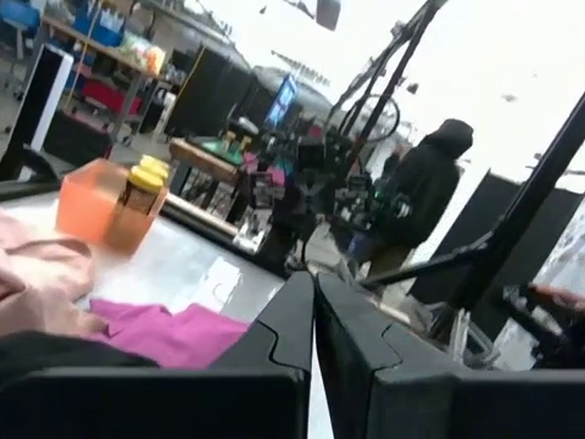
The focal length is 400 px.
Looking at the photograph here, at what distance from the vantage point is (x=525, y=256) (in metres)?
2.846

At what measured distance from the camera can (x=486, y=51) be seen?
3.641 meters

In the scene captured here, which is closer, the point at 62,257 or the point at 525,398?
the point at 525,398

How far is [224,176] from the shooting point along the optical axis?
1750mm

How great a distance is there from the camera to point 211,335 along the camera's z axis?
389mm

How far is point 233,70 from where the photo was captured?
14.266ft

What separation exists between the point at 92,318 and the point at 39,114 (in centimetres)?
241.2

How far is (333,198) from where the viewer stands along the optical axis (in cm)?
58.6

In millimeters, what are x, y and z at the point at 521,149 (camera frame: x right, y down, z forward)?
(2209, -679, 3878)

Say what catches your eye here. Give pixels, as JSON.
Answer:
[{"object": "person", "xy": [417, 189]}]

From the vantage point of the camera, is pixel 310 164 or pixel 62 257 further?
pixel 310 164

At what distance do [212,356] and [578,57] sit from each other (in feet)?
14.022

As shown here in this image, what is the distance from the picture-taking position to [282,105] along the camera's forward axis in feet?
10.469

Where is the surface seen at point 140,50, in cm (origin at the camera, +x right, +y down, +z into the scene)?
(-162.4, -180.2, 415.5)

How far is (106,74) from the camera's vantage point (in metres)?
4.459

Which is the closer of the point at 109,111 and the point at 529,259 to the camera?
the point at 529,259

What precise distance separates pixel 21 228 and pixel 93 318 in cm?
15.4

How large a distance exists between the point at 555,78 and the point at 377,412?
443.7cm
